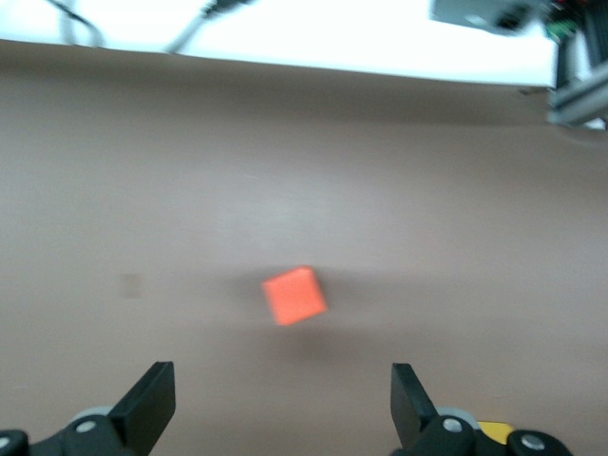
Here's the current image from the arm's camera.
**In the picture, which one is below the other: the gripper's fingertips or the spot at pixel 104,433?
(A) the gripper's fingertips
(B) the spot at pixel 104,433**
B

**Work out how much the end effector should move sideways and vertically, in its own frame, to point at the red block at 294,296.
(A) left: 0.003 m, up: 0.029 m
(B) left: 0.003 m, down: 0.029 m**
B

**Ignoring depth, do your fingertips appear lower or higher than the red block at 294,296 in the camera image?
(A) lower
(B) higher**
A

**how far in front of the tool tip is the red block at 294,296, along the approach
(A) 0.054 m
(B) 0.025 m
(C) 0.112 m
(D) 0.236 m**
D

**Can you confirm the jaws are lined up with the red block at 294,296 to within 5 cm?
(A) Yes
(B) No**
A

